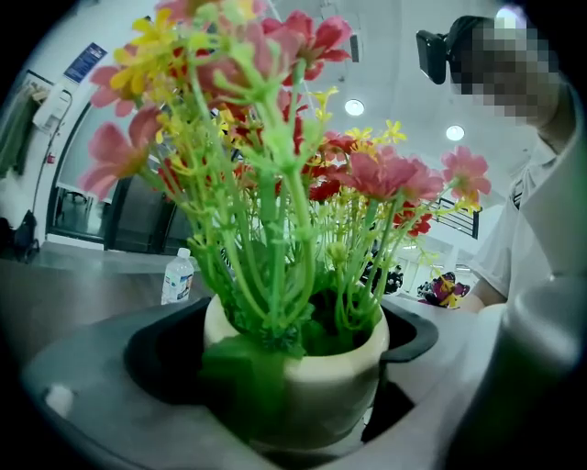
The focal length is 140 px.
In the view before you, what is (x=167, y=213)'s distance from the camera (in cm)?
169.6

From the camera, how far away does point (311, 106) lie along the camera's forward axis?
9.728 ft

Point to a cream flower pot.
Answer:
(316, 381)
